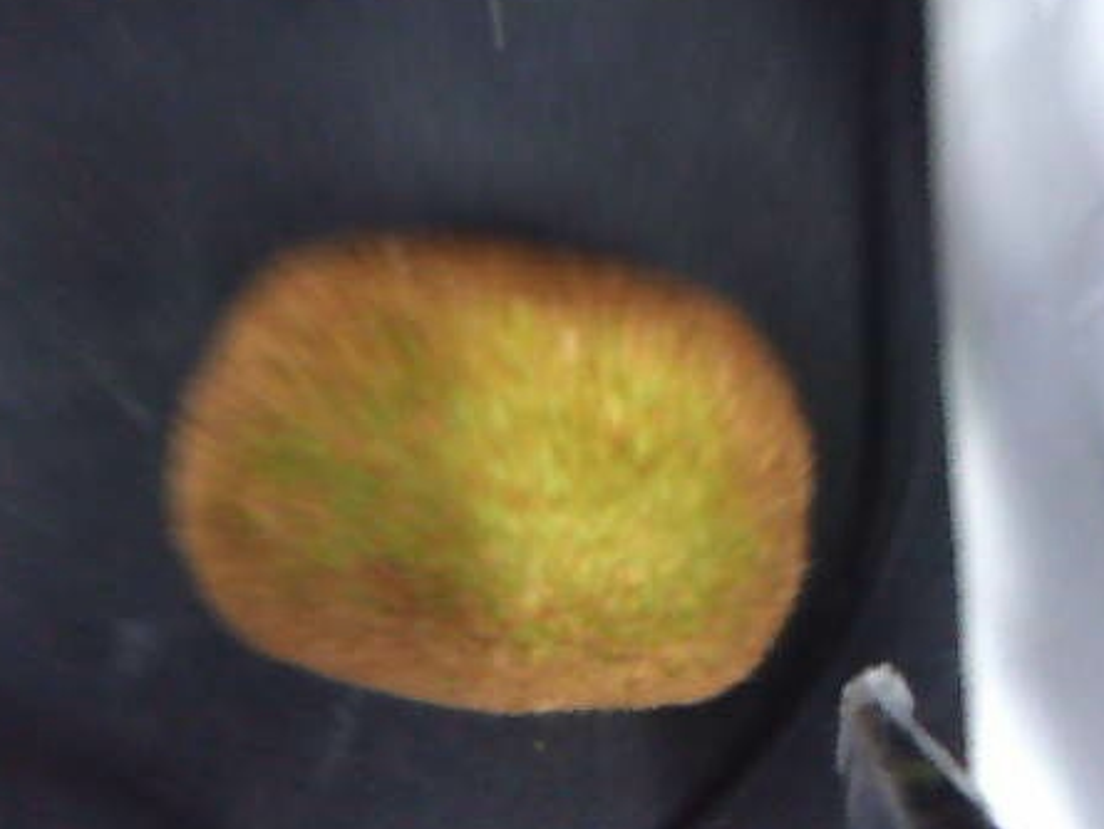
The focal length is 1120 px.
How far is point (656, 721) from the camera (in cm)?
15.9
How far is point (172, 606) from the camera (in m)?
0.163
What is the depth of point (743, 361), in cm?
12.3
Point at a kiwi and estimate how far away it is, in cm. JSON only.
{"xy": [485, 477], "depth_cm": 11.6}
